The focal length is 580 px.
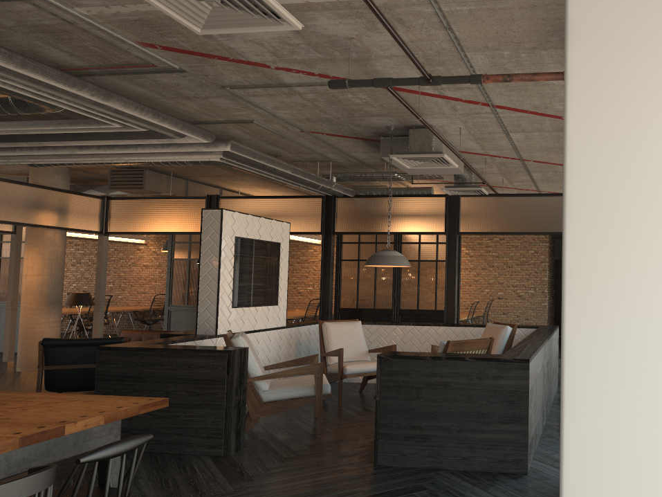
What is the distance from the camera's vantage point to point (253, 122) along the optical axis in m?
6.80

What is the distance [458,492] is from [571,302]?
3.34 metres

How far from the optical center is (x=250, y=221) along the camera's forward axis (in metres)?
6.95

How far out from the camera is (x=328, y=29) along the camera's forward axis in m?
4.16

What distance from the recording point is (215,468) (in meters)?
4.65

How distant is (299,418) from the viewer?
6.17 m

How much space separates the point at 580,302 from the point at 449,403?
3645 millimetres

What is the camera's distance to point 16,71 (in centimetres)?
454

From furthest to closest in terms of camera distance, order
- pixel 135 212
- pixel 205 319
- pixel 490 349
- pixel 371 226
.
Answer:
pixel 135 212, pixel 371 226, pixel 205 319, pixel 490 349

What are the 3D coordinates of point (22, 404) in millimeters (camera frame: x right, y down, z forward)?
(-1333, 714, 3186)

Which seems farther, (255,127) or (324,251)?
(324,251)

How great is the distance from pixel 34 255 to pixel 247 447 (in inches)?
255

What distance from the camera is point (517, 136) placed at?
6.40 metres

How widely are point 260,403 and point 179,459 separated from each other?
0.79m

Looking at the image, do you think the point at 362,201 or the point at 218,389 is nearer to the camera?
the point at 218,389

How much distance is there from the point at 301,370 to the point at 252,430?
29.6 inches

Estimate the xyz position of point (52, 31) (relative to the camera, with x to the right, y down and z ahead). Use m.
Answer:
(-1.86, -1.52, 4.85)

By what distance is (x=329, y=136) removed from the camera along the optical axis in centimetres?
716

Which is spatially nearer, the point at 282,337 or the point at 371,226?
the point at 282,337

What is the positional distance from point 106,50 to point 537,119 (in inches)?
147

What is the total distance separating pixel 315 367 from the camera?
217 inches

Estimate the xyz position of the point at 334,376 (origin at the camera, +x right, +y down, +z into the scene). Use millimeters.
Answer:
(57, 1458, 6878)

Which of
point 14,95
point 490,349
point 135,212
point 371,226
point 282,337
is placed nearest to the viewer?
point 490,349
